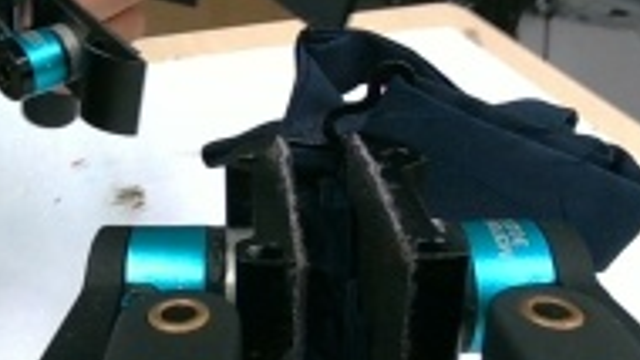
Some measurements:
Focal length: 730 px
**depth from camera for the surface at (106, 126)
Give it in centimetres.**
18.6

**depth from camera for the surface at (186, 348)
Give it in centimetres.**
6.5

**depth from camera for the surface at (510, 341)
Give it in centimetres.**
7.0

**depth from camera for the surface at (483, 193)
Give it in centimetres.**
15.4

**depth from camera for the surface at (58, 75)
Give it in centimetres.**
18.3

